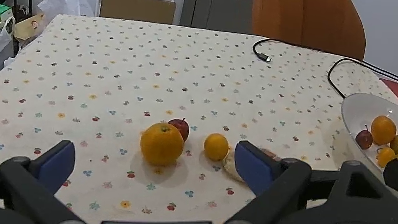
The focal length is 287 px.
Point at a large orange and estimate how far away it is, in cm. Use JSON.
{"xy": [161, 144], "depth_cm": 24.4}
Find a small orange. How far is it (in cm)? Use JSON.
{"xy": [216, 147], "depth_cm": 26.2}
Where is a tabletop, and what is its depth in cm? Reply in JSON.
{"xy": [121, 81], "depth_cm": 36.4}
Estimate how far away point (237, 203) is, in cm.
22.5
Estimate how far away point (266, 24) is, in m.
0.59
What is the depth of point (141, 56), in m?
0.43
